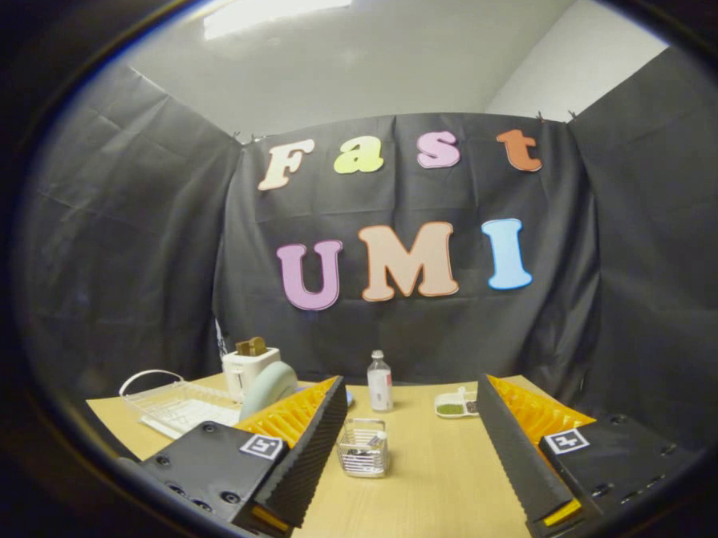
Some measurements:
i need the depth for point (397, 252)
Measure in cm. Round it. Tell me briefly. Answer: Somewhere near 97 cm.
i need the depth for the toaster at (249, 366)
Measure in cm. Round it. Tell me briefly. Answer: Somewhere near 60 cm.
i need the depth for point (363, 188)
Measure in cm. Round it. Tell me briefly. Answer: Somewhere near 107 cm.
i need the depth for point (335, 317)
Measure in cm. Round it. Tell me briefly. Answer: Somewhere near 100 cm.
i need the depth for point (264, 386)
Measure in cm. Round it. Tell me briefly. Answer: Somewhere near 33 cm.
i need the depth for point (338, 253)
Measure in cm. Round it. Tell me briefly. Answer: Somewhere near 103 cm.
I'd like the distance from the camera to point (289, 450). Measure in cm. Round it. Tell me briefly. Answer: Maybe 7 cm.
